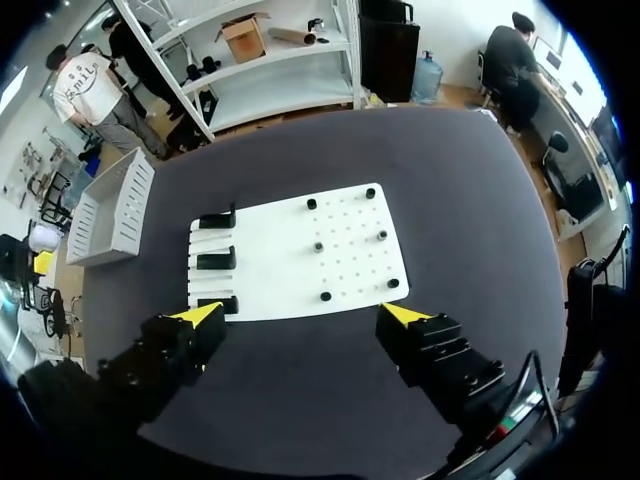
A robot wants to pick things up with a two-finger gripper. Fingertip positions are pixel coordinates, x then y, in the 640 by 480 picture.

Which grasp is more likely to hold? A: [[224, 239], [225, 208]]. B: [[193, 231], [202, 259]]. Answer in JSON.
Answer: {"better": "A", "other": "misses"}

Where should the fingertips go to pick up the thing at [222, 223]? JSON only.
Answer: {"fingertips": [[223, 211], [223, 236]]}

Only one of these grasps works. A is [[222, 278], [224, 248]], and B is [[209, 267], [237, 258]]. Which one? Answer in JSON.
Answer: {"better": "A", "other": "too_narrow"}

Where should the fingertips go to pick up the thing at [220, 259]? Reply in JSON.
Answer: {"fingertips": [[222, 248], [223, 278]]}

